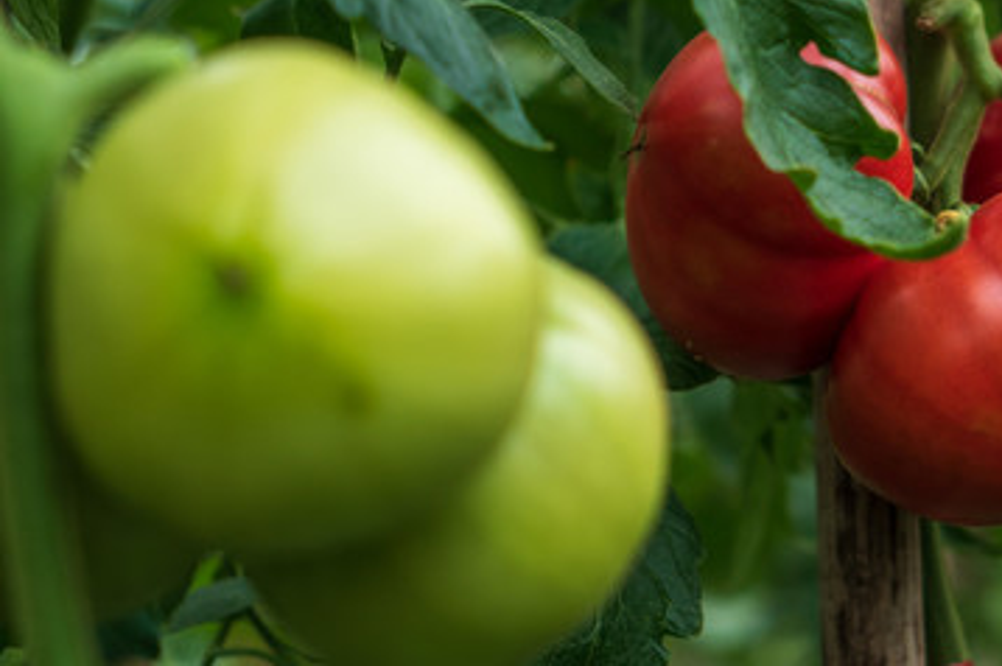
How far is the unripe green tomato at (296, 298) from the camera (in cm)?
62.7
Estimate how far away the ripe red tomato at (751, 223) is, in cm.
77.6
